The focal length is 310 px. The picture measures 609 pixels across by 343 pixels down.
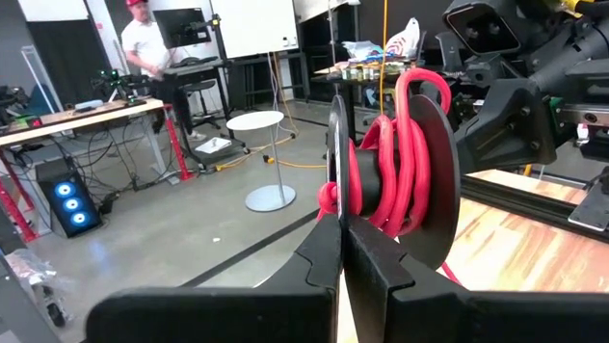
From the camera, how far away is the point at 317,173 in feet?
9.322

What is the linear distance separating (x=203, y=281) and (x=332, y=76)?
1828mm

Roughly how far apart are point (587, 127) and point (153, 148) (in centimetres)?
344.6

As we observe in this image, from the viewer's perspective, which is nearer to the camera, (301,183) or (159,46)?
(301,183)

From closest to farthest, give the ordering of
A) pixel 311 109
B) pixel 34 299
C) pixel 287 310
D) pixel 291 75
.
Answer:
pixel 287 310 → pixel 34 299 → pixel 311 109 → pixel 291 75

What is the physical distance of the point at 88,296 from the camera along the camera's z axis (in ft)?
5.685

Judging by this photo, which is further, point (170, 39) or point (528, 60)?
point (170, 39)

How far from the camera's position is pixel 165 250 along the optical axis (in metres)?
2.051

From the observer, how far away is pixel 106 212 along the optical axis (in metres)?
2.628

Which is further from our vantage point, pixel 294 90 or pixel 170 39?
pixel 294 90

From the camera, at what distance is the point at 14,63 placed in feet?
11.397

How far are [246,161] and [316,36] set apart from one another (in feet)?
8.349

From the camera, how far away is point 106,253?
208.7 cm

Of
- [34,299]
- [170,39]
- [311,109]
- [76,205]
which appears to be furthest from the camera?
[311,109]

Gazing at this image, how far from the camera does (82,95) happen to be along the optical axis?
359.1 cm

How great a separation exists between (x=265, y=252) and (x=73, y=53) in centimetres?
343.9

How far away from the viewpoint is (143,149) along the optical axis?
363.1 cm

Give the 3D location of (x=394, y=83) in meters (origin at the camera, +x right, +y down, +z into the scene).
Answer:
(0.641, -0.627, 2.214)

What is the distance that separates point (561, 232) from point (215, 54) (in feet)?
11.957

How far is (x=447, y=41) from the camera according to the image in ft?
8.525

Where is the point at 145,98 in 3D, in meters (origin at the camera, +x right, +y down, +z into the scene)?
(-1.500, -0.684, 2.932)

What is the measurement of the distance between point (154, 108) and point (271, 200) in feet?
4.133

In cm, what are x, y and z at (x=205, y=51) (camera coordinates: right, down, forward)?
(-110.7, -134.4, 349.9)
